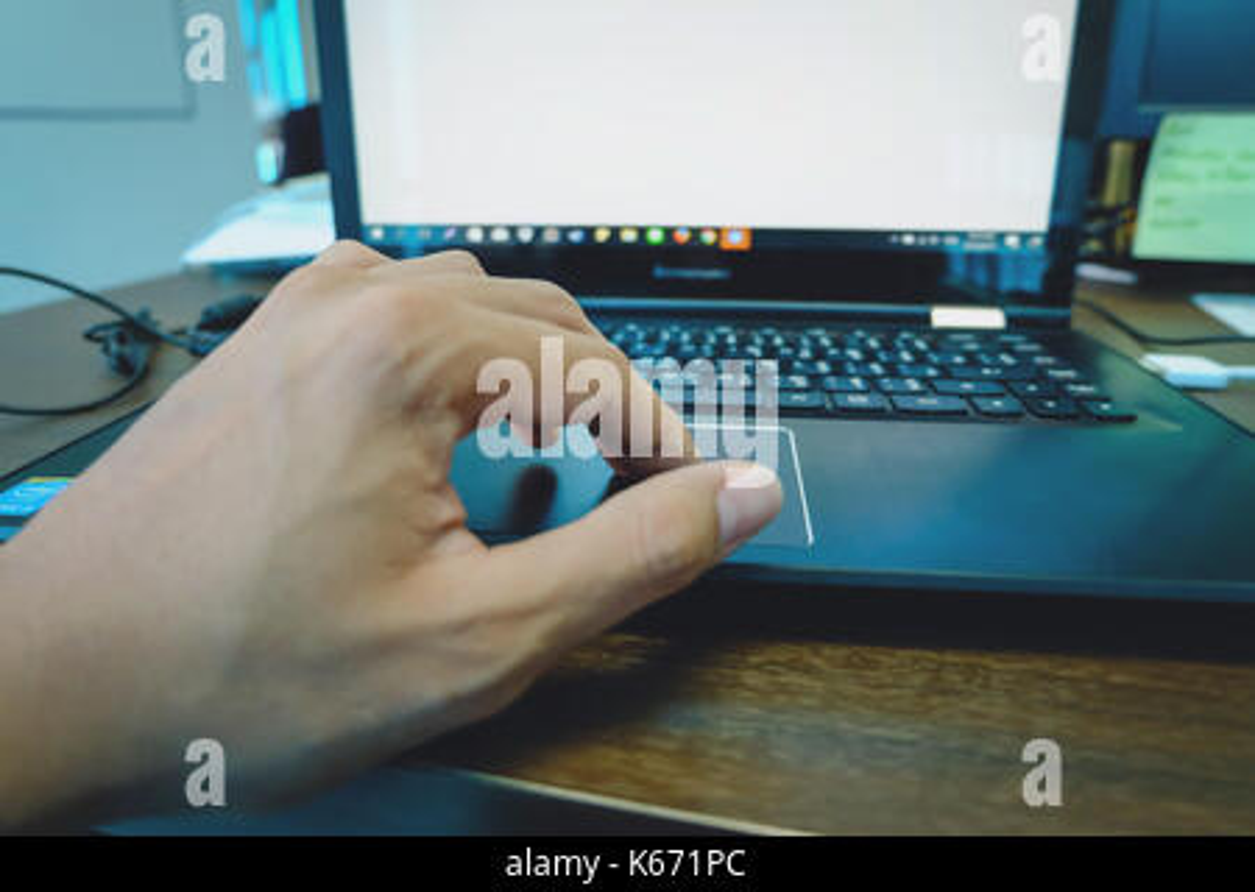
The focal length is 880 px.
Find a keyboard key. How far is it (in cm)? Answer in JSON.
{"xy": [930, 405], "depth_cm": 25.8}
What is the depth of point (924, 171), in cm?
33.0
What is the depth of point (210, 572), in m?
0.15
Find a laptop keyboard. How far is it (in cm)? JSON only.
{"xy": [868, 372], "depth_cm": 28.6}
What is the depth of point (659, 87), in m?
0.33
